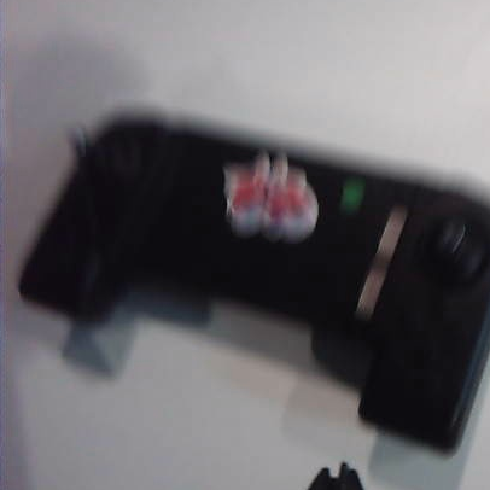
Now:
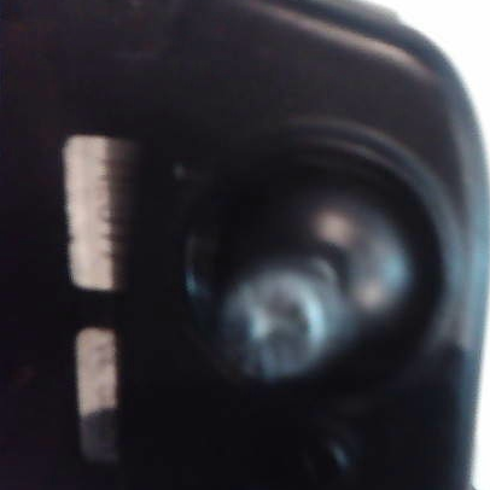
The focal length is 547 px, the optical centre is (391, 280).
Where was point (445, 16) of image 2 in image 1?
[484, 165]
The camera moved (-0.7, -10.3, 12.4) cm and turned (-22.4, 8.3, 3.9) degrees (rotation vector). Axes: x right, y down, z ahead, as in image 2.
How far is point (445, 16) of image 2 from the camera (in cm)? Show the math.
In image 1: (484, 165)
Lens distortion: small
With the camera's turn undone = (484, 165) rotated by (22.4, -8.3, -3.9) degrees = (395, -94)
Shift in y = -94 - 16 = -110 px
Pixels from centre = -94 - 280 = -374 px
Depth = (focal length · move down - pixels from centre · move ahead) / shift = (547 · (-10.3) - (-374) · 12.4) / (-110) = (-5634.1 - (-4637.6)) / (-110) = -996.5 / (-110) = 9.1 cm
